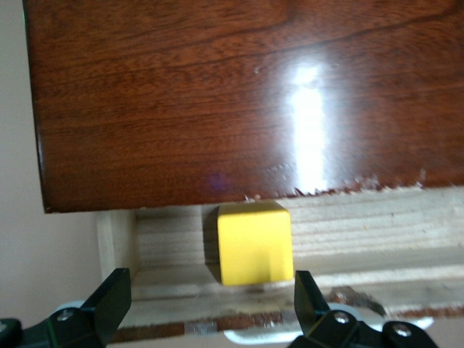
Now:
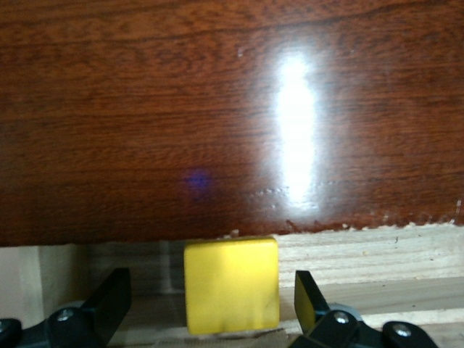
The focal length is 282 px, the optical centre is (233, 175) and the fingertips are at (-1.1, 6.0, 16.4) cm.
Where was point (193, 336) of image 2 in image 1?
[226, 289]
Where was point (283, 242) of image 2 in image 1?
[295, 219]
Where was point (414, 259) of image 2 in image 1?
[408, 232]
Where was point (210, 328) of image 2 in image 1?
[239, 281]
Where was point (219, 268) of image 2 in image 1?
[244, 233]
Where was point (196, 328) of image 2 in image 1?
[228, 281]
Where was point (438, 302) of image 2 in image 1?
[426, 262]
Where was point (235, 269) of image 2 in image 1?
[257, 234]
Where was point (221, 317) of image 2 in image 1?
[247, 272]
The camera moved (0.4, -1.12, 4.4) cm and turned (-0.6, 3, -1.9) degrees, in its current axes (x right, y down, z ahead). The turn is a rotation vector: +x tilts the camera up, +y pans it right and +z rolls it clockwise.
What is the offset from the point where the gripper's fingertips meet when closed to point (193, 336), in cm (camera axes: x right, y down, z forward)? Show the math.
In image 1: (226, 289)
Lens distortion: small
Without the rotation = (226, 289) rotated by (0.6, -3, 1.9) degrees = (208, 285)
Disparity in y = 285 - 336 = -51 px
Pixels from centre = 285 - 175 = 110 px
Depth = (focal length × move down - pixels from centre × move ahead) / disparity = (282 × (-1.12) - 110 × 4.4) / (-51) = (-315.84 - 484) / (-51) = -799.84 / (-51) = 15.7 cm
Right of the camera ≈ -2.3 cm
Down from the camera ≈ 9.1 cm
From the fingertips = (right, down, depth) - fingertips = (-2.3, 9.1, 15.7) - (-1.1, 6.0, 16.4) = (-1.2, 3.1, -0.7) cm
Is that point where the fingertips would close? no
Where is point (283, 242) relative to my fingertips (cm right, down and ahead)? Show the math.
In image 1: (295, 219)
Lens distortion: small
Without the rotation = (295, 219) rotated by (0.6, -3, 1.9) degrees = (278, 217)
Disparity in y = 217 - 242 = -25 px
Pixels from centre = 217 - 175 = 42 px
Depth = (focal length × move down - pixels from centre × move ahead) / disparity = (282 × (-1.12) - 42 × 4.4) / (-25) = (-315.84 - 184.8) / (-25) = -500.64 / (-25) = 20.0 cm
Right of the camera = (x - centre x) × depth / focal length = (283 - 233) × 20.0 / 282 = 3.5 cm
Down from the camera = (y - centre y) × depth / focal length = (242 - 175) × 20.0 / 282 = 4.8 cm
From the fingertips = (right, down, depth) - fingertips = (3.5, 4.8, 20.0) - (-1.1, 6.0, 16.4) = (4.6, -1.2, 3.6) cm
Is that point where the fingertips would close? no
